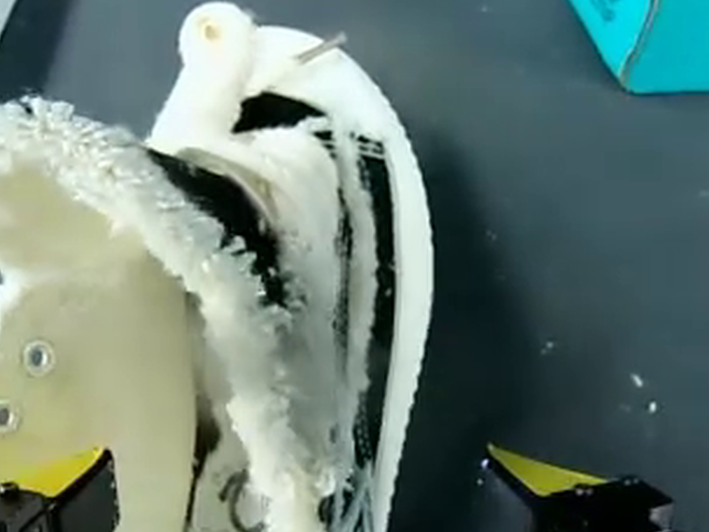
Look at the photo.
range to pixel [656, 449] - 143 mm
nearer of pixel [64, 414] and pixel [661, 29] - pixel [64, 414]
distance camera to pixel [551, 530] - 76 mm
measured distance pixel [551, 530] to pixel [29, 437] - 117 mm
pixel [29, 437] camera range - 95 mm
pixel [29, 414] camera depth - 96 mm
